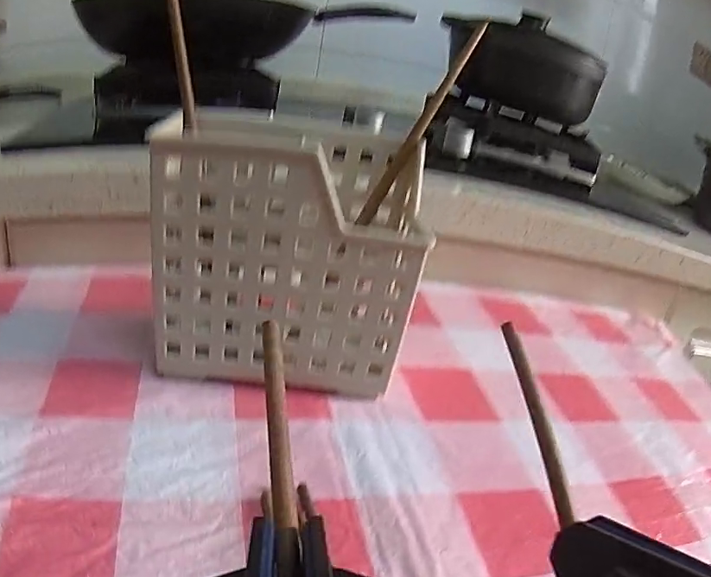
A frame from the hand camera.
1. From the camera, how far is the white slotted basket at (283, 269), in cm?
around 27.8 centimeters
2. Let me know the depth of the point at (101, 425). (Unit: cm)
around 25.8 centimeters
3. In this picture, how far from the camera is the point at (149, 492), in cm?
around 22.4 centimeters
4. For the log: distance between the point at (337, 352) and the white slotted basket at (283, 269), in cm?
around 6.0 centimeters
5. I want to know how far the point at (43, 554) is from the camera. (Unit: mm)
around 178 millimeters
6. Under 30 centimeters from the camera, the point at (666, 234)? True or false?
false
